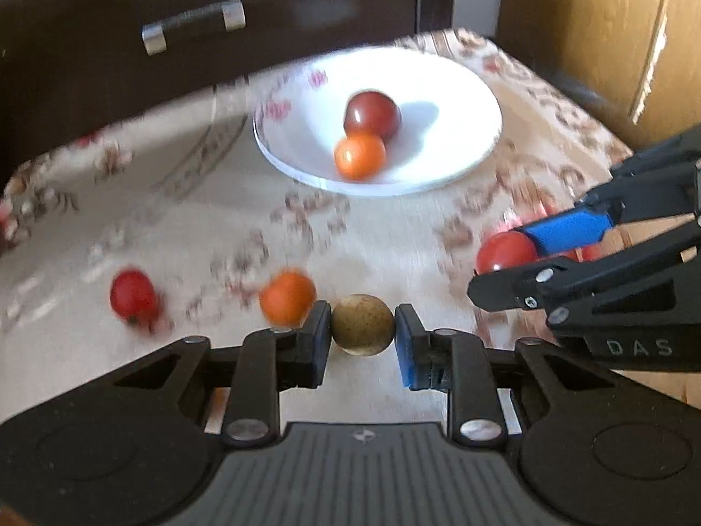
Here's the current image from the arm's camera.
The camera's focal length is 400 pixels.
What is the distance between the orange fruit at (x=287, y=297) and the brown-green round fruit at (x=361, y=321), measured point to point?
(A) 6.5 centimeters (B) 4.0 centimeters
(A)
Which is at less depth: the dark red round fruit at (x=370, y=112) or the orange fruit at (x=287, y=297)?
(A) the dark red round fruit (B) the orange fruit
(B)
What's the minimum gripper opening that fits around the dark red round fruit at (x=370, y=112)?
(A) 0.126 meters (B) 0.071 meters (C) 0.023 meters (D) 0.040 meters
(D)
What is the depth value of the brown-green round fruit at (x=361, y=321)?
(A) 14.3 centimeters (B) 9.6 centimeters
(A)
